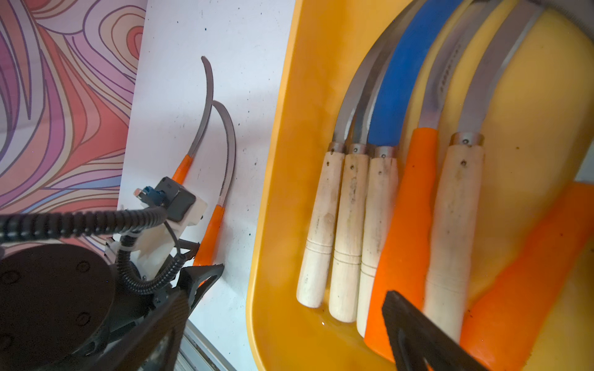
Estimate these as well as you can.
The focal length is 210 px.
**Question:** Which side of the image centre is crowded by the blue blade seen at x=421, y=32, right or left?
**Answer:** Right.

**Question:** Poking the blue blade seen at x=421, y=32 so it moves toward the image's vertical centre line: left or right side?
**Answer:** Right.

